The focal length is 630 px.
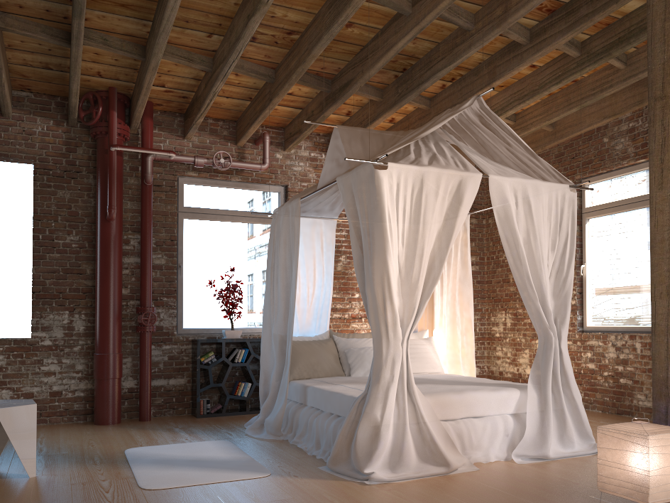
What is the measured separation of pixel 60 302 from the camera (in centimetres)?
662

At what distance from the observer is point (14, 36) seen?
5.62 m

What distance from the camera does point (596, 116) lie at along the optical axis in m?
6.98

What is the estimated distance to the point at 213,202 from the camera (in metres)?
7.45

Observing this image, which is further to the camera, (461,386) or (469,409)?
(461,386)

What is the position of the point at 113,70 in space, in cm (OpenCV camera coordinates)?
(-209, -169, 625)

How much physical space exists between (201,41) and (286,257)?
200 cm

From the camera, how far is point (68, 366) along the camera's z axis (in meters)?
6.58

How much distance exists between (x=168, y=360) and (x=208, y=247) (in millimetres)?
1358

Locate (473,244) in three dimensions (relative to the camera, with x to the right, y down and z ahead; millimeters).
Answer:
(1954, -105, 8745)

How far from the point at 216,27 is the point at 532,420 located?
4.08 meters

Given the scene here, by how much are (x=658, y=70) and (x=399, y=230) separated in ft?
5.90

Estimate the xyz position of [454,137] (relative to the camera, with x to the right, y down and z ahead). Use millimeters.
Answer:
(994, -944, 5254)

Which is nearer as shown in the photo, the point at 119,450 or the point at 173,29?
the point at 119,450

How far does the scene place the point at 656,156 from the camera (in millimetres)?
3215

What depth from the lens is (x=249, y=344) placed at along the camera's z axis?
7031 mm

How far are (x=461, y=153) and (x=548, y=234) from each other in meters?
1.41

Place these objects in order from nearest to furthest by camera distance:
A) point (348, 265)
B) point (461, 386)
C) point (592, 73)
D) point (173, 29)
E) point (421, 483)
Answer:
point (421, 483) < point (461, 386) < point (173, 29) < point (592, 73) < point (348, 265)

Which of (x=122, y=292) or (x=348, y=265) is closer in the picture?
(x=122, y=292)

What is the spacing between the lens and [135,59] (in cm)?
602

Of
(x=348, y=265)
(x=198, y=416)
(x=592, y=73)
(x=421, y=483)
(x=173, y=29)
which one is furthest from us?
(x=348, y=265)

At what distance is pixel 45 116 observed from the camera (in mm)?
6772

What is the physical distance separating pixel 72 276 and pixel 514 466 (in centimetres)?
485
